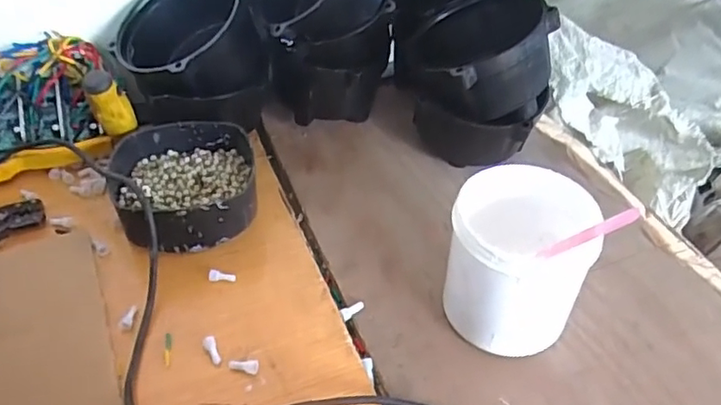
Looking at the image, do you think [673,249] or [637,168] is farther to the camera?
[637,168]

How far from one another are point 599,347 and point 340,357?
0.192 meters

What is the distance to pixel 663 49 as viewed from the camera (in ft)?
4.605

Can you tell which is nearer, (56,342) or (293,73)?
(56,342)

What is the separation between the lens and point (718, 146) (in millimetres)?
1380

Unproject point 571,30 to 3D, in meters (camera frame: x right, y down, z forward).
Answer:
(0.274, -0.223, 0.754)

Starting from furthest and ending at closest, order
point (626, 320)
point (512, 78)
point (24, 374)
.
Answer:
point (512, 78) → point (626, 320) → point (24, 374)

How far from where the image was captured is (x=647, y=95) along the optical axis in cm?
75.3

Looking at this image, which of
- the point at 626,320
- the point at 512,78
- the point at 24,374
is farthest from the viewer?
the point at 512,78

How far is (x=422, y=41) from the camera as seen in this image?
56.8 centimetres

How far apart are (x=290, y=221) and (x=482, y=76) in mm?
208

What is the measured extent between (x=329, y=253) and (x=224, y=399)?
0.153 meters

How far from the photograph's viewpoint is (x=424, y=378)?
0.410 meters

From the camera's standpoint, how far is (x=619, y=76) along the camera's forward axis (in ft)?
2.411

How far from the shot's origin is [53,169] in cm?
56.0

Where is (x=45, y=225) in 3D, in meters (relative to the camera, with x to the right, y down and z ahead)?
(-0.275, 0.020, 0.507)

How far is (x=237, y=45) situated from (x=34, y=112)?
214mm

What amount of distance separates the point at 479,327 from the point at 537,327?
0.042 meters

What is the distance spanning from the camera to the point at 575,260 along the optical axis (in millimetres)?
382

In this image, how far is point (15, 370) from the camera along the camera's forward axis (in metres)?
0.398

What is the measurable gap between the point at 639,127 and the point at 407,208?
0.477 metres

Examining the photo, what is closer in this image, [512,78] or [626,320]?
[626,320]

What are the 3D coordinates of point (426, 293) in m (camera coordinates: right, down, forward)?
(0.053, 0.073, 0.464)
